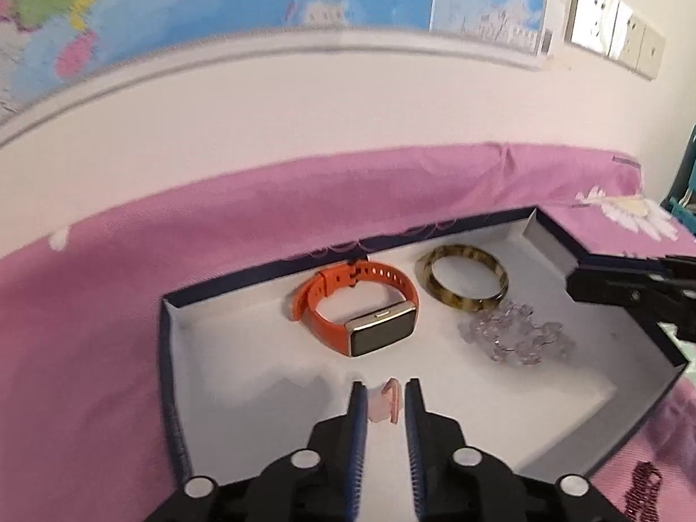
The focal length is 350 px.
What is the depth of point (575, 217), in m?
0.332
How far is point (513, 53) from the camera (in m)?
0.268
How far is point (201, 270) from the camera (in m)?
0.260
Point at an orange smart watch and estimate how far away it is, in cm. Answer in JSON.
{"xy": [386, 326], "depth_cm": 19.0}
